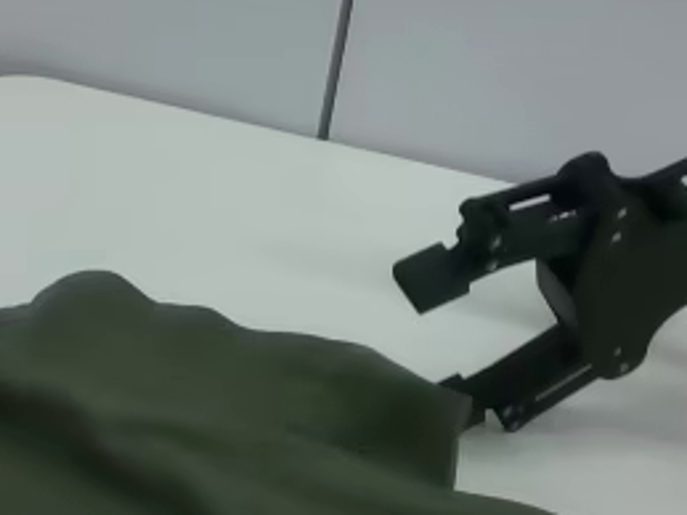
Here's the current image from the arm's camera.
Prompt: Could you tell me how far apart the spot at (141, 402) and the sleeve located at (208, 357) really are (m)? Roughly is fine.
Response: 0.05

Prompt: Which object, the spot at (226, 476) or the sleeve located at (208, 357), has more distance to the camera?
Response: sleeve located at (208, 357)

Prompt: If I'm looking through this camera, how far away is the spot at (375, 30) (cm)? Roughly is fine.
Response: 80

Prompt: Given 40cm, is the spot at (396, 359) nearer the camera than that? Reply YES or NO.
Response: NO

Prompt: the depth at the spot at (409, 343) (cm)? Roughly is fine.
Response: 61

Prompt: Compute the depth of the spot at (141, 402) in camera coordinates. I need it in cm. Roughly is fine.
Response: 51

